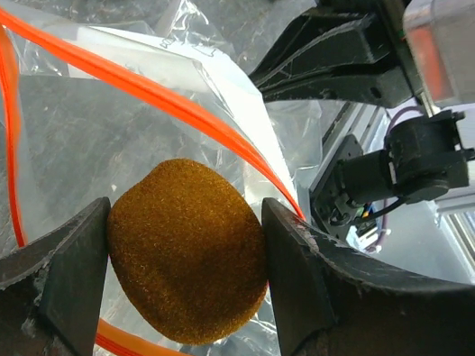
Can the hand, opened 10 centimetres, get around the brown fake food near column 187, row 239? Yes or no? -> Yes
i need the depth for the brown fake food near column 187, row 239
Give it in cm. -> 12.0
